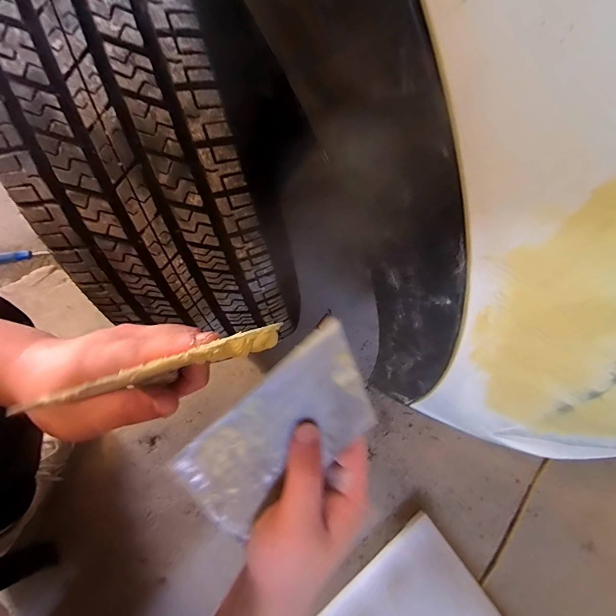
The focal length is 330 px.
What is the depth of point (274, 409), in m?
0.22
